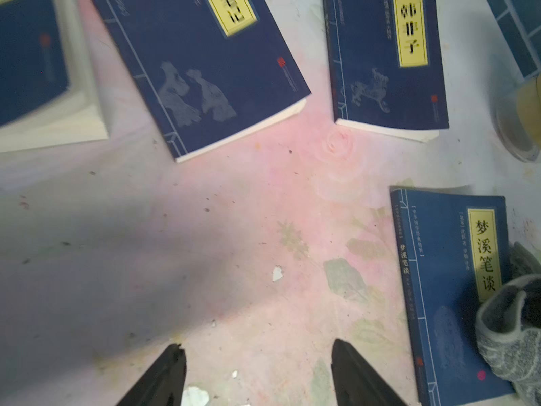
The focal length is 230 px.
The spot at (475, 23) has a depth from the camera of 405 millimeters.
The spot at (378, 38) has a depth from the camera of 278 millimeters.
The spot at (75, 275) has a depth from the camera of 133 millimeters.
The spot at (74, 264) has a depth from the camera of 135 millimeters.
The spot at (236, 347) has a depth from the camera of 154 millimeters.
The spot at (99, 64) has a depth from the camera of 172 millimeters.
